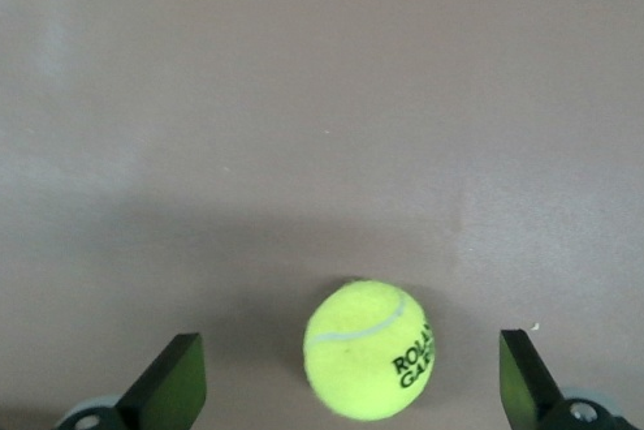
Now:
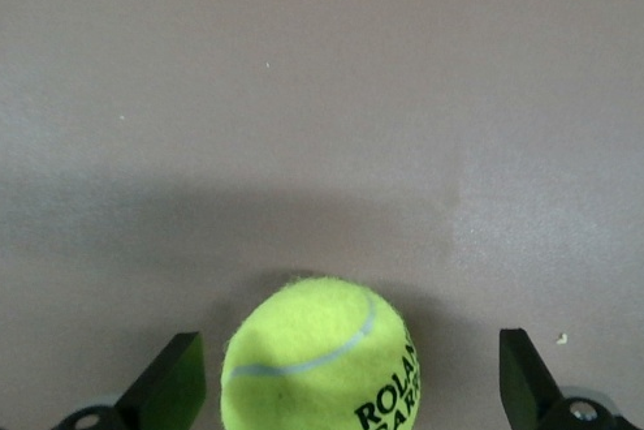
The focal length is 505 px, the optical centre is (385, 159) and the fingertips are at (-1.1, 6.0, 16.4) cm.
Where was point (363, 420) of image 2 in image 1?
[397, 367]
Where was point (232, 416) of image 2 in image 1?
[313, 365]
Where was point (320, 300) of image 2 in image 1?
[369, 294]
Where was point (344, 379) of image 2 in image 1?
[385, 342]
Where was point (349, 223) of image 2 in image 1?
[384, 243]
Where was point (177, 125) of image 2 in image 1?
[264, 174]
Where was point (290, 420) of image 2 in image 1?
[352, 366]
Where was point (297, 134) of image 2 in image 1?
[347, 181]
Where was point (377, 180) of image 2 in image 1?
[404, 213]
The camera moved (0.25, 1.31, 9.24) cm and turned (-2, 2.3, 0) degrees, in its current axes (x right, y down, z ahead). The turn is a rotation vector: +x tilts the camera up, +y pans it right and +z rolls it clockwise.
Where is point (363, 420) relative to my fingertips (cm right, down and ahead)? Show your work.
Match in image 1: (397, 367)
Lens distortion: small
With the camera's turn undone = (397, 367) rotated by (2, -2.3, 0) degrees = (377, 347)
Shift in y = 347 − 420 = -73 px
Pixels from centre = 347 − 159 = 188 px
Depth = (focal length × move down − pixels from centre × move ahead) / shift = (505 × 1.31 − 188 × 9.24) / (-73) = (661.55 − 1737.12) / (-73) = -1075.57 / (-73) = 14.7 cm
Right of the camera = (x − centre x) × depth / focal length = (363 − 385) × 14.7 / 505 = -0.6 cm
Down from the camera = (y − centre y) × depth / focal length = (420 − 159) × 14.7 / 505 = 7.6 cm
From the fingertips = (right, down, depth) − fingertips = (-0.6, 7.6, 14.7) − (-1.1, 6.0, 16.4) = (0.5, 1.6, -1.7) cm
Would the fingertips close on that exact spot? maybe
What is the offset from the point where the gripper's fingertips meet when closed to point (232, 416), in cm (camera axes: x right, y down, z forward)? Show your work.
Match in image 1: (313, 365)
Lens distortion: small
With the camera's turn undone = (313, 365) rotated by (2, -2.3, 0) degrees = (293, 346)
Shift in y = 346 − 416 = -70 px
Pixels from centre = 346 − 159 = 187 px
Depth = (focal length × move down − pixels from centre × move ahead) / shift = (505 × 1.31 − 187 × 9.24) / (-70) = (661.55 − 1727.88) / (-70) = -1066.33 / (-70) = 15.2 cm
Right of the camera = (x − centre x) × depth / focal length = (232 − 385) × 15.2 / 505 = -4.6 cm
Down from the camera = (y − centre y) × depth / focal length = (416 − 159) × 15.2 / 505 = 7.7 cm
From the fingertips = (right, down, depth) − fingertips = (-4.6, 7.7, 15.2) − (-1.1, 6.0, 16.4) = (-3.5, 1.7, -1.2) cm
Would the fingertips close on that exact spot? maybe
